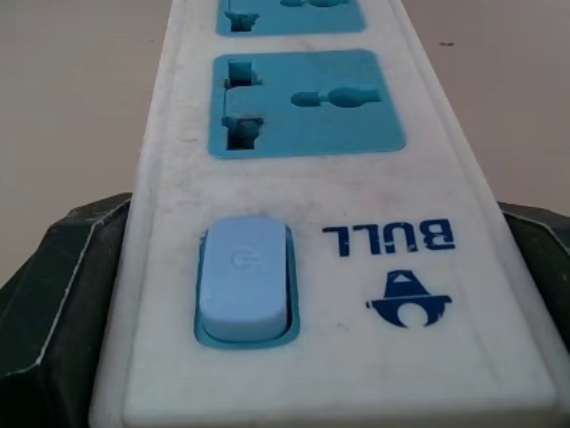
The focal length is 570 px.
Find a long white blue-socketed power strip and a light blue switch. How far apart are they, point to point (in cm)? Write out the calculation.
Long white blue-socketed power strip: at (328, 298), depth ~ 7.1 cm
Light blue switch: at (244, 260), depth ~ 7.1 cm
Offset across the image ~ 1.1 cm
Depth offset = 7.1 - 7.1 = 0.0 cm
Straight-line distance = sqrt(offset across the image**2 + depth offset**2) = sqrt(1.1**2 + 0.0**2) = 1.1 cm
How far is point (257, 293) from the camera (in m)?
0.07
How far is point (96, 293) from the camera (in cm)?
7.1
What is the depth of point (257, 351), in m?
0.07
